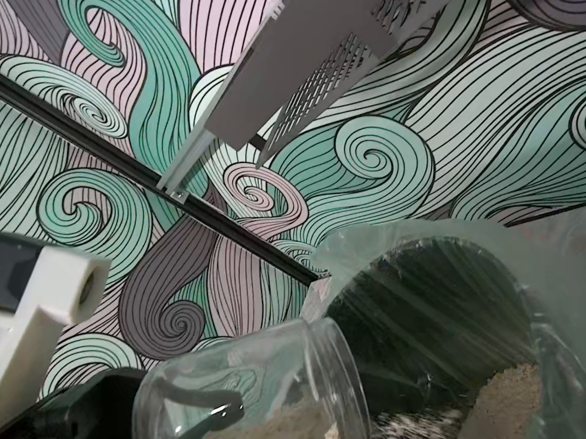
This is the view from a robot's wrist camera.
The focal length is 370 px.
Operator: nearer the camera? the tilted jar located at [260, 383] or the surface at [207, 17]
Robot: tilted jar located at [260, 383]
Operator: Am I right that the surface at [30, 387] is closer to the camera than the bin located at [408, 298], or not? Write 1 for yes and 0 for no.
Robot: 1
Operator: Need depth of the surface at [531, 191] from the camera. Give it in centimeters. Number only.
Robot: 45.5
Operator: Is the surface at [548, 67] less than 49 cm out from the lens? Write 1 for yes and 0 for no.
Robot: 1
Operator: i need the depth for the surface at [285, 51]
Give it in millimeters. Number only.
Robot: 261
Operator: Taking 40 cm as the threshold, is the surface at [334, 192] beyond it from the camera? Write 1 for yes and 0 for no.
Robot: 1
